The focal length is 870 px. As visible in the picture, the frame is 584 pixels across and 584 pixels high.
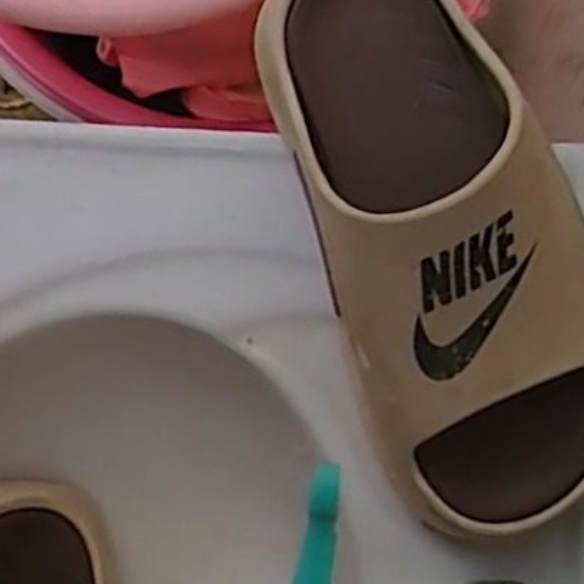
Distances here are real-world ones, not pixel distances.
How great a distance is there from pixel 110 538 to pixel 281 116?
0.259 m

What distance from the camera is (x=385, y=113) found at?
42.1 centimetres

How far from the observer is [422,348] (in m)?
0.344

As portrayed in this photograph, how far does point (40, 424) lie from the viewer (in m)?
0.464

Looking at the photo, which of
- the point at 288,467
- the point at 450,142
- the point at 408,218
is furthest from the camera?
the point at 288,467

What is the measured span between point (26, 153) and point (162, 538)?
0.223 meters

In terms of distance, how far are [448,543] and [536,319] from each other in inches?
4.46

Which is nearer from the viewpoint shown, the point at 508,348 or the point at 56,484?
the point at 508,348

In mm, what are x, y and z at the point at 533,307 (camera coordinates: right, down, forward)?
(95, 6, 348)

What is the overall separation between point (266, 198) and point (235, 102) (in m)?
0.168

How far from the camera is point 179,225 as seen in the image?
0.433 meters

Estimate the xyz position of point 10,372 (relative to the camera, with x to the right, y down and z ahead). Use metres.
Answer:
(-0.144, 0.041, 0.440)

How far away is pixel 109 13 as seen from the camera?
44.4 centimetres

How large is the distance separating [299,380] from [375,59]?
0.509 ft

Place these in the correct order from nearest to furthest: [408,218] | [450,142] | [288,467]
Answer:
1. [408,218]
2. [450,142]
3. [288,467]

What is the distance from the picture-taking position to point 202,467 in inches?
18.36

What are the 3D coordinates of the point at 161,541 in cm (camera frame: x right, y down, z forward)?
(-7.5, 14.2, 48.7)

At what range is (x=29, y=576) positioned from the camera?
45.3cm

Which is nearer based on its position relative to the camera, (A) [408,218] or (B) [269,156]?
(A) [408,218]

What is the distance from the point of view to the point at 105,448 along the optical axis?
473 millimetres

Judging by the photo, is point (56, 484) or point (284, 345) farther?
point (56, 484)

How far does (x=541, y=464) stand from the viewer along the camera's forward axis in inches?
14.26
